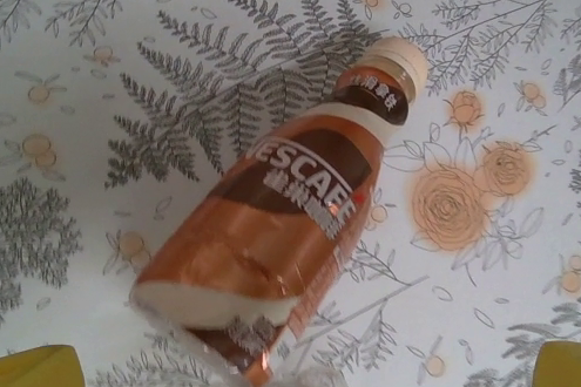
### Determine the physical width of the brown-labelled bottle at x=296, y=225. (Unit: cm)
5.1 centimetres

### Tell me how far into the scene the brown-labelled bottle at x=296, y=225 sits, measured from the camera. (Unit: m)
0.152 metres

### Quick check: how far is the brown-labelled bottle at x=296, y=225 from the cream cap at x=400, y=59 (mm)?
101 millimetres

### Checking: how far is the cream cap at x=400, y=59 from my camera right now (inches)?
8.1 inches

